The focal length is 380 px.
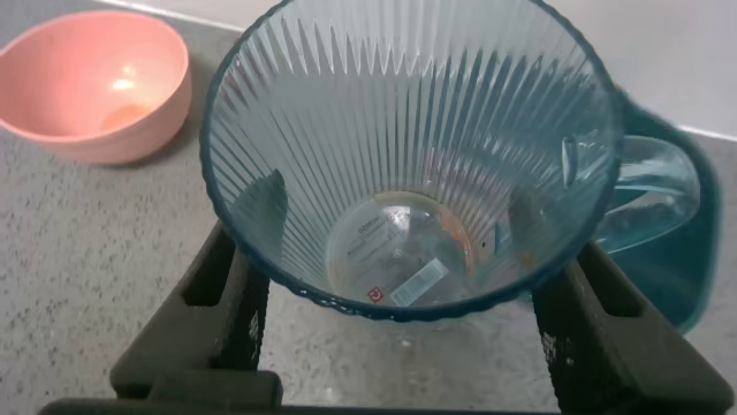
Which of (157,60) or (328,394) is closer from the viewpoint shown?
(328,394)

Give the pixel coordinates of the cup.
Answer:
(403, 161)

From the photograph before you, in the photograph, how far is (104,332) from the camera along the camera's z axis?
265 millimetres

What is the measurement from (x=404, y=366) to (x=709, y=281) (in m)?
0.208

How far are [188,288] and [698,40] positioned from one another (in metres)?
0.474

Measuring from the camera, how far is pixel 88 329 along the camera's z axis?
0.871ft

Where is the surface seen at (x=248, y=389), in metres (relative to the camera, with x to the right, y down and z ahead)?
(-0.019, 0.029, 0.061)

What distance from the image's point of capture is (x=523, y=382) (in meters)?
0.274

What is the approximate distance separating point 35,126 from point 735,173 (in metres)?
0.668

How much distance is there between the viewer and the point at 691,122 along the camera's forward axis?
41.6 centimetres

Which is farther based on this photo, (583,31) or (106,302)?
(583,31)

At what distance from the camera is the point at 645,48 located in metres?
0.363

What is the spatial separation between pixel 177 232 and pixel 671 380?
12.69 inches

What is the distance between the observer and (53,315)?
268 mm

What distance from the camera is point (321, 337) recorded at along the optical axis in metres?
0.278

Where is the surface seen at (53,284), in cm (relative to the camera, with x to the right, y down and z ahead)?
(-23.6, 5.5, 27.9)

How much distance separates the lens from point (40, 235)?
297 millimetres

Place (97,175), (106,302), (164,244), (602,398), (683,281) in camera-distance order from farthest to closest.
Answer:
(97,175)
(164,244)
(106,302)
(683,281)
(602,398)
